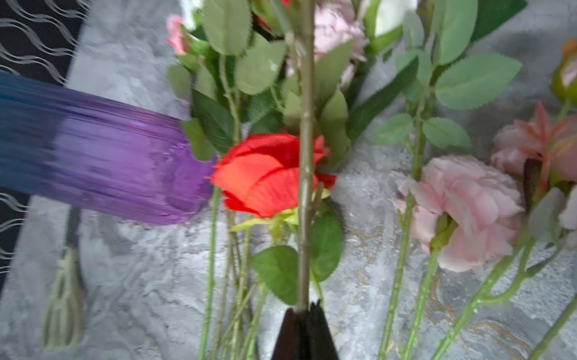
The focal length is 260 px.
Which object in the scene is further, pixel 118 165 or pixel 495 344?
pixel 118 165

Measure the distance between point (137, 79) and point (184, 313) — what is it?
31.9cm

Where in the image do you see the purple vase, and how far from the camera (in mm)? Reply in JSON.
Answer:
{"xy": [105, 161], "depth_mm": 198}

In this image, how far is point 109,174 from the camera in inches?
7.99

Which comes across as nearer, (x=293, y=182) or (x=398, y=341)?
(x=293, y=182)

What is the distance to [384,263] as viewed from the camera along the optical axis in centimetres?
20.2

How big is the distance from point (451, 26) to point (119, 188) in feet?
0.839

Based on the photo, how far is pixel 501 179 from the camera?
0.469 feet

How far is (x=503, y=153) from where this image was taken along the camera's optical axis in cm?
15.0

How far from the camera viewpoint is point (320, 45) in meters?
0.196

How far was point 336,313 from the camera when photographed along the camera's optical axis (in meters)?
0.212

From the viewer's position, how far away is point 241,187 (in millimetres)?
171

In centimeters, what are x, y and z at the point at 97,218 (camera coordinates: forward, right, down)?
(38.2, -26.4, 5.0)

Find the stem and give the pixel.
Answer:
[305,108]

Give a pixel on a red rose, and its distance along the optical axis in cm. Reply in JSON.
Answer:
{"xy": [266, 177], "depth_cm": 16.1}

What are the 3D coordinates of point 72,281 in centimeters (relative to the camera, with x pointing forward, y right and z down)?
(36.4, -28.3, 12.5)

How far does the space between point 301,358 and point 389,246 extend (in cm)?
14.9

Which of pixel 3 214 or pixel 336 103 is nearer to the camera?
pixel 336 103

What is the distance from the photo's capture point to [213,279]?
270 millimetres

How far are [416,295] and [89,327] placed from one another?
389mm
